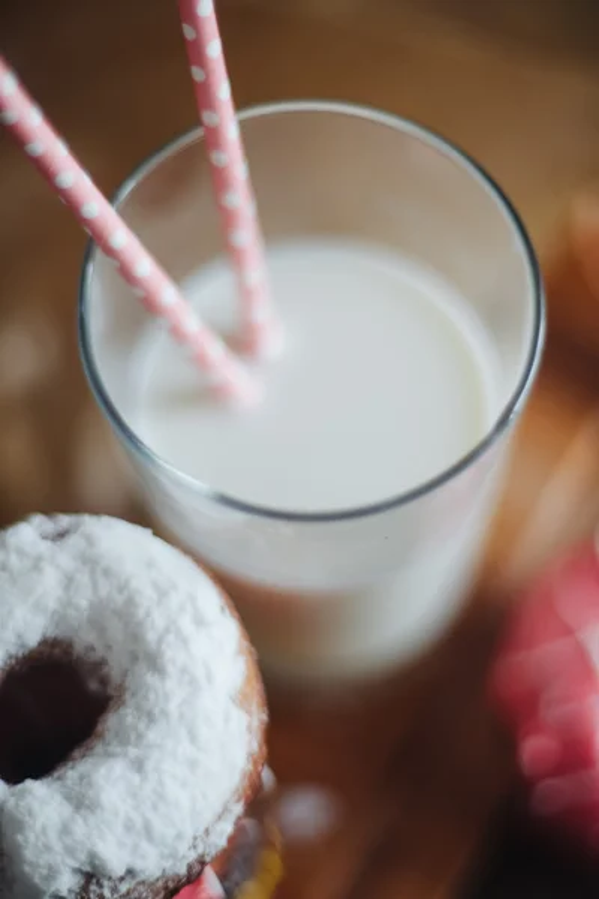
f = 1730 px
> Tell me the distance from the viewpoint to the glass rim located at <402, 496>. In metres, please.
about 0.296 meters
> I need the actual distance from the glass of milk located at <340, 390> to the glass rim located at <402, 496>, not the on-screen one. In metres, please.
about 0.051 meters
> To grasp the glass rim located at <402, 496>, what opening width is needed, in metres?
about 0.081 meters
> Tell me the width of the glass of milk located at <340, 390> in the real world. In metres, please.
about 0.086 meters
